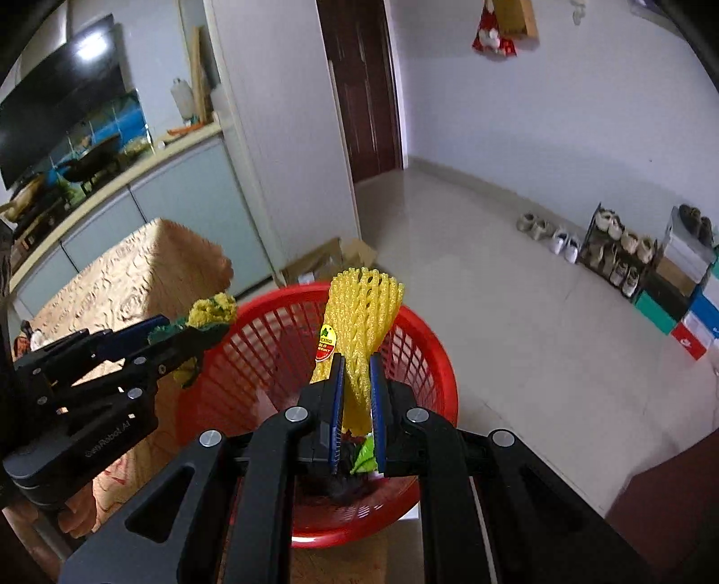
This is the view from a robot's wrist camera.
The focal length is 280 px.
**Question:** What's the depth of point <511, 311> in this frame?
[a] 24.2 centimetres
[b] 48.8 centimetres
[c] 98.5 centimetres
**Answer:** [c] 98.5 centimetres

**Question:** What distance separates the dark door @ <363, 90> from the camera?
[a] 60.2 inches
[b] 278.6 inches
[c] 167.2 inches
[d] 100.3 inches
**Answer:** [a] 60.2 inches

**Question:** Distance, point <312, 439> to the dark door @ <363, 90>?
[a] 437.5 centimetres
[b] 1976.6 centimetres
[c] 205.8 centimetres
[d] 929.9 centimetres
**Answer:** [c] 205.8 centimetres

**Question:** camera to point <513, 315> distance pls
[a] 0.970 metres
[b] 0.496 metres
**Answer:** [a] 0.970 metres

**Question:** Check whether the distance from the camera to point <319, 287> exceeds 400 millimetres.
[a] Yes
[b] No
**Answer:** [b] No

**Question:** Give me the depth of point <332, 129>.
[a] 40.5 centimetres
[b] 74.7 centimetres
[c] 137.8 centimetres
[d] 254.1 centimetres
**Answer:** [b] 74.7 centimetres

